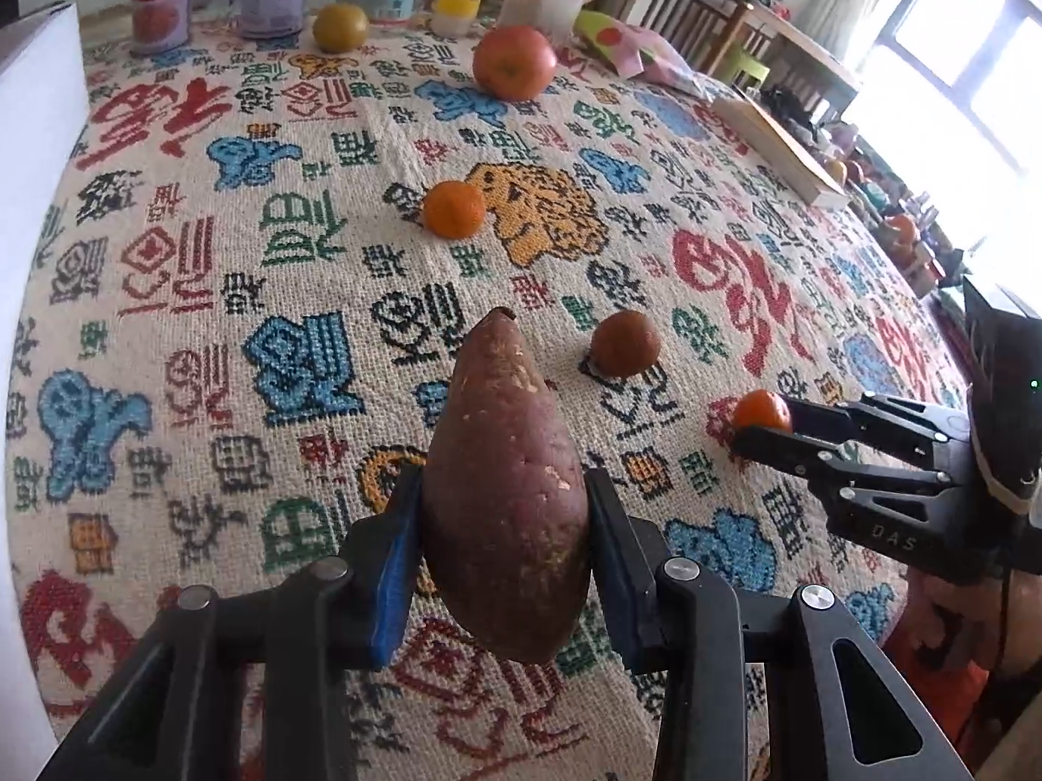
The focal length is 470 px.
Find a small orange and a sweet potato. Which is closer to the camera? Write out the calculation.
Small orange: pixel (455, 208), depth ≈ 22.7 cm
Sweet potato: pixel (505, 502), depth ≈ 9.5 cm
Compare the depths: 9.5 < 22.7
Answer: sweet potato
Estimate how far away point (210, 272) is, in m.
0.19
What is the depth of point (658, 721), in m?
0.14
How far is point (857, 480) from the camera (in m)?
0.15
